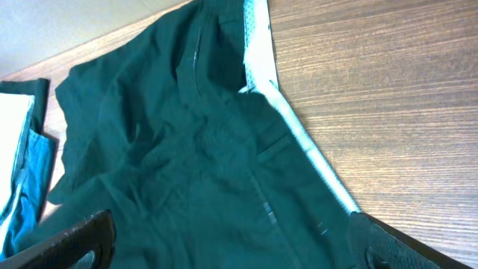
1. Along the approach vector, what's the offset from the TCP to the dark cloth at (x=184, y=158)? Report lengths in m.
About 0.255 m.
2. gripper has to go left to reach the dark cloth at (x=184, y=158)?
Yep.
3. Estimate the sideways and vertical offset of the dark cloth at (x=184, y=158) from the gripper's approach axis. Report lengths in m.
0.082 m left, 0.119 m down.
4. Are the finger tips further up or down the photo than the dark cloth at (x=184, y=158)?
Down.
